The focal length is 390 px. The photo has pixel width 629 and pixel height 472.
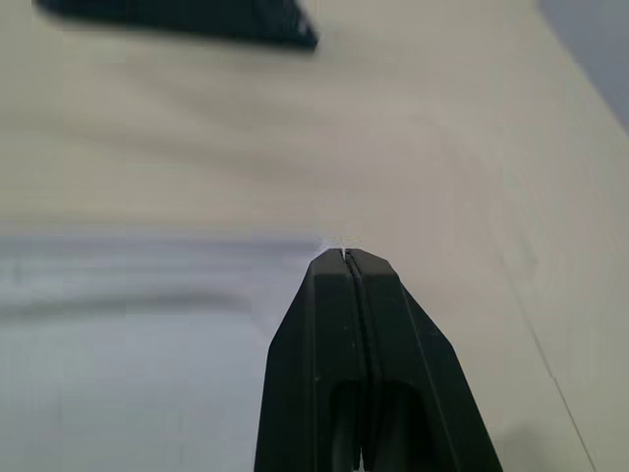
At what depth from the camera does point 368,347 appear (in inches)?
2.43

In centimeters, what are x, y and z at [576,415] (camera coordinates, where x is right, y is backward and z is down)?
(13.9, -20.0, 9.4)

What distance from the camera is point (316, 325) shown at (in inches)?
2.55

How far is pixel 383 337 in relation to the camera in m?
0.064

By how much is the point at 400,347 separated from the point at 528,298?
21.0cm

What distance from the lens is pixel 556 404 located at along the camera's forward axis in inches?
7.79

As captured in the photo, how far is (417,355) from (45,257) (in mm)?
129

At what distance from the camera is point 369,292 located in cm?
7.2

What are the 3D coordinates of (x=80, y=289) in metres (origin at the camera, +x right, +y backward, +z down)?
(-0.078, -0.131, 0.018)

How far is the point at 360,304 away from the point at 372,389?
0.051 ft

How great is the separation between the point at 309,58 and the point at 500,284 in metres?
0.197

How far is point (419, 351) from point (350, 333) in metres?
0.012

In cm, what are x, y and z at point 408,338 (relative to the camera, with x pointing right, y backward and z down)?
(1.7, -6.5, 1.7)

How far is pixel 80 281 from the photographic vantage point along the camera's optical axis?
0.434 feet

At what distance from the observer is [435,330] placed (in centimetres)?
6.8

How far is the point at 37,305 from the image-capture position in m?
0.124

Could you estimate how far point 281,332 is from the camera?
0.230 feet
